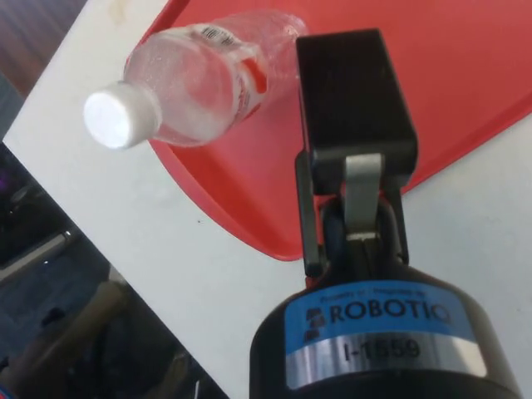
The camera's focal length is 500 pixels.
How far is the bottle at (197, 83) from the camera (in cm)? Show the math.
True size ≈ 6.4 cm
Edge pixels: (186, 27), (209, 142)
Size in pixels = sqrt((209 - 186)^2 + (142 - 27)^2) = 117 px
Depth = focal length * true size / size in pixels = 500 * 6.4 / 117 = 27.4 cm
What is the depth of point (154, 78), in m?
0.24
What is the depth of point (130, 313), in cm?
191.7
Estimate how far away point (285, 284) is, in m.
0.55
